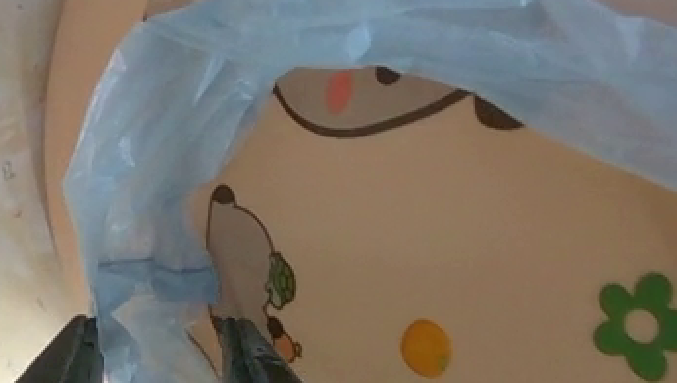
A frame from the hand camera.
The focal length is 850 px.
**Question:** Estimate the distance between the camera and the spot at (x=146, y=140). Give it in mm.
**Answer:** 147

**Question:** Checking: how far is the spot at (x=269, y=91) from the spot at (x=360, y=222) (mm)?
**Answer:** 27

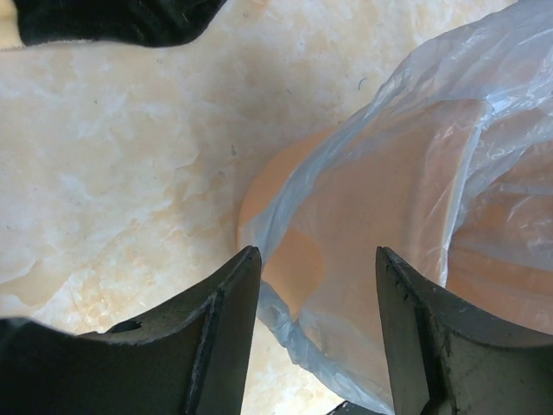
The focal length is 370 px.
**Question:** Estimate the distance between the camera and the spot at (x=66, y=128). Give it in mm.
**Answer:** 301

**Question:** Checking: how far is the spot at (x=390, y=326) from the spot at (x=66, y=128) (mm)?
**Answer:** 287

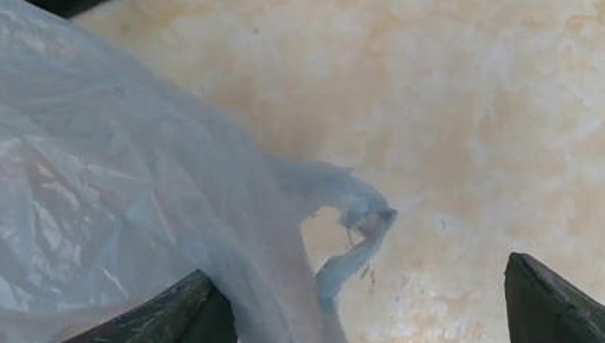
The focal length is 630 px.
**Question:** Estimate the distance between the camera and the spot at (x=271, y=141). Give it in mm.
**Answer:** 441

**Question:** Checking: how far is the spot at (x=225, y=103) from the spot at (x=543, y=58) (mm)?
**Answer:** 234

